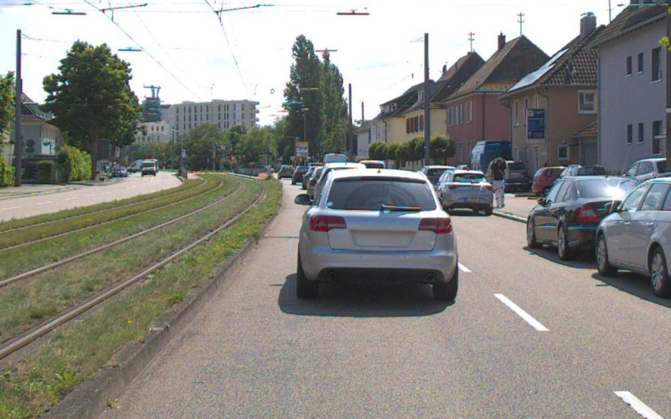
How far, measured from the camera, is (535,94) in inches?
2571

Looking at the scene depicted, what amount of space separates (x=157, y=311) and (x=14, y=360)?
2.13 meters

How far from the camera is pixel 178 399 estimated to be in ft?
23.8

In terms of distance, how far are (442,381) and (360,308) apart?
4.06 meters

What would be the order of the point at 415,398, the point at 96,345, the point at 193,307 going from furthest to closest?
the point at 193,307 > the point at 96,345 > the point at 415,398

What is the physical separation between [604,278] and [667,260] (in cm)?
201

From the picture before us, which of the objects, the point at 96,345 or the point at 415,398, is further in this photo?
the point at 96,345

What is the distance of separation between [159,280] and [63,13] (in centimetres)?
4505

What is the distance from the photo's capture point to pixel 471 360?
29.4 feet

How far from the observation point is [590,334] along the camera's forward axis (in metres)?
10.4

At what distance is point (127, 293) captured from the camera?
38.3 feet

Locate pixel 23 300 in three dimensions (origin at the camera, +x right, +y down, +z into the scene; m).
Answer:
(-3.15, 0.88, 11.45)

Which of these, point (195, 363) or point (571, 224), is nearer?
point (195, 363)

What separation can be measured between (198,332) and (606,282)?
273 inches

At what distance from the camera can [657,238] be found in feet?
46.4

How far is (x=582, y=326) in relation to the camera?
11.0 meters

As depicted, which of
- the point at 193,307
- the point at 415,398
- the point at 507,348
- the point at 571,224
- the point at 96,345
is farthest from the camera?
the point at 571,224

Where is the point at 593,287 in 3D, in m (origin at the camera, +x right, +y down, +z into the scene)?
(3.41, 0.98, 14.71)

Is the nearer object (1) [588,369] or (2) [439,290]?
(1) [588,369]

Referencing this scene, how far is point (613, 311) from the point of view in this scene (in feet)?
39.9

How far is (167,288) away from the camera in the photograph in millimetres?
12006

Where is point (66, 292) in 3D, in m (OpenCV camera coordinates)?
(-2.86, 0.84, 12.07)

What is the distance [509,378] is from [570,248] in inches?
441
